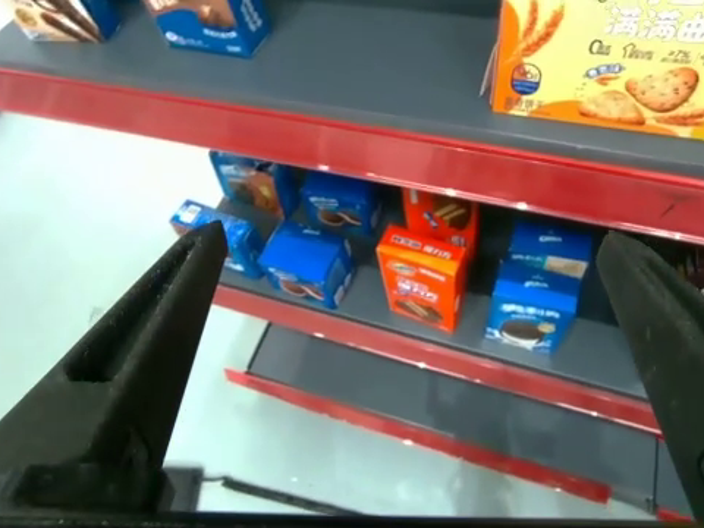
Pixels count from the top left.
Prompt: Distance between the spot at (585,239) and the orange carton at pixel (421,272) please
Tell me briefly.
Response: Around 21.3 cm.

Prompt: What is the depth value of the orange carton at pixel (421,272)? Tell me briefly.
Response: 57.7 cm from the camera.

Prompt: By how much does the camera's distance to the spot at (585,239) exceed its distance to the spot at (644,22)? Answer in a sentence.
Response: It's 34.2 cm deeper.

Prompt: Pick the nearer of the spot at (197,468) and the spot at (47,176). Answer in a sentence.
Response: The spot at (197,468) sits closer.

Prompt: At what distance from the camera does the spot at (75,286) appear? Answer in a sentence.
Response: I'd say 153.9 cm.

